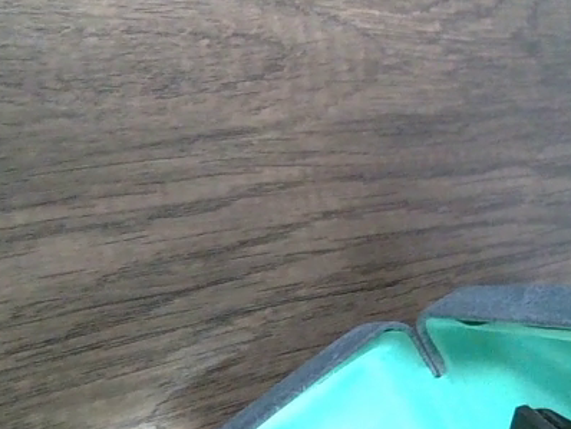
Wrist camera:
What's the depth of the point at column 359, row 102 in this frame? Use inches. Approximately 7.0 inches.
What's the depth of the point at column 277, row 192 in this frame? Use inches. Approximately 6.3 inches.
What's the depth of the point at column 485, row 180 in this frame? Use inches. Approximately 7.8 inches.
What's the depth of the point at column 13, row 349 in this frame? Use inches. Approximately 4.9 inches.
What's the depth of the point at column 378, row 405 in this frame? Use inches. Approximately 6.0 inches.
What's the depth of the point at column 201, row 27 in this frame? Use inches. Approximately 6.2 inches.
